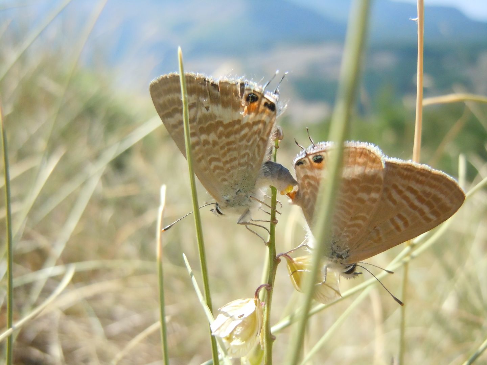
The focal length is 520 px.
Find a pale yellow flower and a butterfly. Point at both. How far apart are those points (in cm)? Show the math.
Pale yellow flower: at (239, 325), depth ~ 5.0 cm
Butterfly: at (372, 201), depth ~ 5.9 cm
Difference in the image plane ~ 1.9 cm
Depth difference = 5.9 - 5.0 = 0.9 cm
Distance = sqrt(difference in the image plane**2 + depth difference**2) = sqrt(1.9**2 + 0.9**2) = 2.1 cm
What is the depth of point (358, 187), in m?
0.059
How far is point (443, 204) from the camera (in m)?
0.056
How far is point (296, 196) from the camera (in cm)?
6.4
